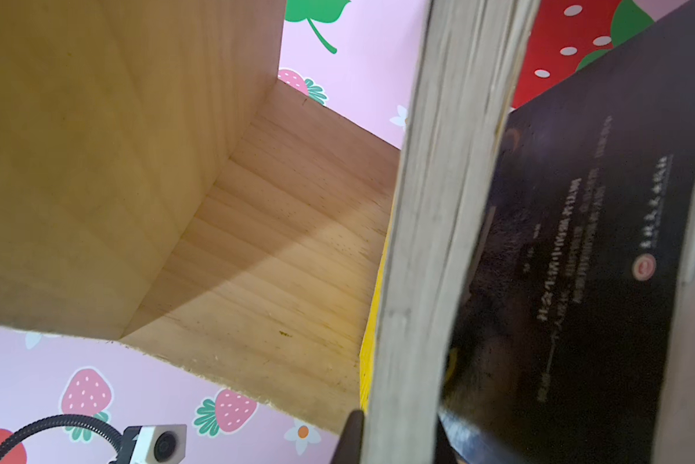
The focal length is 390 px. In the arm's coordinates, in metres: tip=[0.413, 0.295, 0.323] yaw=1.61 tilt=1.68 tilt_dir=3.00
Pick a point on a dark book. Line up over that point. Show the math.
Dark book: at (623, 171)
Spot straight below the gripper: (390, 434)
Gap right in the picture ~ 0.083 m
Gap up in the picture ~ 0.041 m
Picture right, in the arm's axes = (cos(yaw), sin(yaw)) = (cos(1.61), sin(1.61)) = (-0.039, 0.999)
Picture up, in the arm's axes = (-sin(yaw), cos(yaw)) = (-0.999, -0.039)
Move = gap right * picture right + gap up * picture up = 0.083 * (-0.039, 0.999) + 0.041 * (-0.999, -0.039) = (-0.044, 0.081) m
New position = tip + move = (0.413, 0.295) + (-0.044, 0.081) = (0.369, 0.376) m
Length of the move = sqrt((-0.044)**2 + 0.081**2) = 0.092 m
Already lined up (within 0.02 m)? 0.092 >= 0.02, so no
